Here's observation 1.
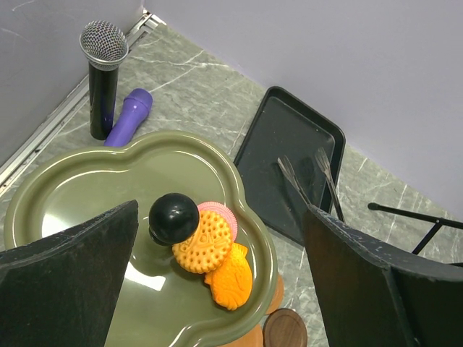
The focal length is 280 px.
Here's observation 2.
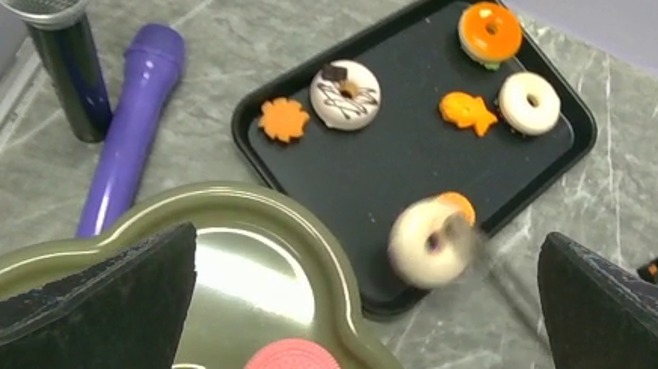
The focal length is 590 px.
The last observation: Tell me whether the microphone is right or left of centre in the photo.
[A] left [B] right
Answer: A
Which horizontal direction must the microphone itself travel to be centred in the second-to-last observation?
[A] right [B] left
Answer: A
